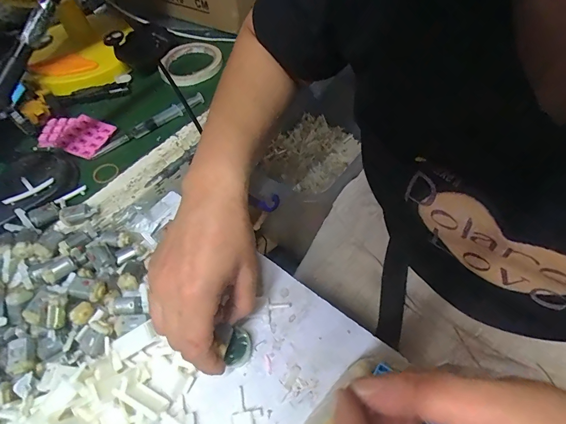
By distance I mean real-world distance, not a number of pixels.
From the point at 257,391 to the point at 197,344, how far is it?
8.5cm

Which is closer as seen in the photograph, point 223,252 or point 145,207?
point 223,252

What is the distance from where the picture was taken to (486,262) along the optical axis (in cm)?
24.2

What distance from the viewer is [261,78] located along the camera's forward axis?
0.351 metres

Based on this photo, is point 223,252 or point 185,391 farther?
point 185,391

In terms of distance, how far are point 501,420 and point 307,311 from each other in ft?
0.659

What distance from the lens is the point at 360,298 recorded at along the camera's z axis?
394 mm

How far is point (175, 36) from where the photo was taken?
598 millimetres

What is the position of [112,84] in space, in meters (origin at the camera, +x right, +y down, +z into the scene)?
(-0.255, -0.191, 0.535)

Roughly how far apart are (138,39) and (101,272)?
1.331 feet

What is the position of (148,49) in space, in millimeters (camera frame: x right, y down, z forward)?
(-217, -263, 577)

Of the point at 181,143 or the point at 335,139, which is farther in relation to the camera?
the point at 335,139

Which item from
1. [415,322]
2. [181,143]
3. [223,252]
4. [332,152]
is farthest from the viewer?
[332,152]

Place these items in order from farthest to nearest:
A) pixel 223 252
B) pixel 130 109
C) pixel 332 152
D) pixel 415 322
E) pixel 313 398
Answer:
pixel 332 152 → pixel 130 109 → pixel 415 322 → pixel 313 398 → pixel 223 252

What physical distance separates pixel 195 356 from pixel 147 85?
439mm

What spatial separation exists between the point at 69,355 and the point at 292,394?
189 mm

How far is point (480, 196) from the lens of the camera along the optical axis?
202 millimetres

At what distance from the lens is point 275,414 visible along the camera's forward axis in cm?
28.2

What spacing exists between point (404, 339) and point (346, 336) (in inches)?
3.23

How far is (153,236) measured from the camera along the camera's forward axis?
1.240 feet

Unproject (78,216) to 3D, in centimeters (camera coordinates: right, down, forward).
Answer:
(-21.3, 0.5, 37.2)

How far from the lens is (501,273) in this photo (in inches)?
9.38

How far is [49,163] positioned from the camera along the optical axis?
426 mm
